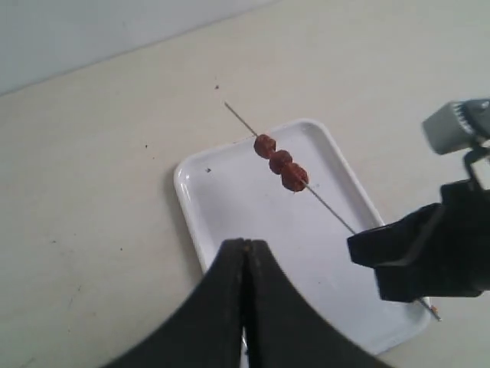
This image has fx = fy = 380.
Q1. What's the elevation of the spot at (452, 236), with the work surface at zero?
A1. It's 16.8cm up.

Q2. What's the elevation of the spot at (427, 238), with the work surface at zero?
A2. It's 16.4cm up.

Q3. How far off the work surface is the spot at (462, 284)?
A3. Its height is 16.1cm.

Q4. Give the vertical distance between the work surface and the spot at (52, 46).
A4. Its height is 4.8cm.

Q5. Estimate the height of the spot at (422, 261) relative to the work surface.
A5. It's 16.0cm up.

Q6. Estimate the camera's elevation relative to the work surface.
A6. The camera is at 39.6cm.

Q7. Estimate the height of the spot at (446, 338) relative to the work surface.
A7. It's 0.0cm up.

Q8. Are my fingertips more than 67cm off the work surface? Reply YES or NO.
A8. NO

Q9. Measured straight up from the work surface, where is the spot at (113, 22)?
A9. Its height is 5.5cm.

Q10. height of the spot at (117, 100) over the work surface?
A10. Its height is 0.0cm.

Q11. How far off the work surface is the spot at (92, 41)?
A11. It's 3.7cm up.

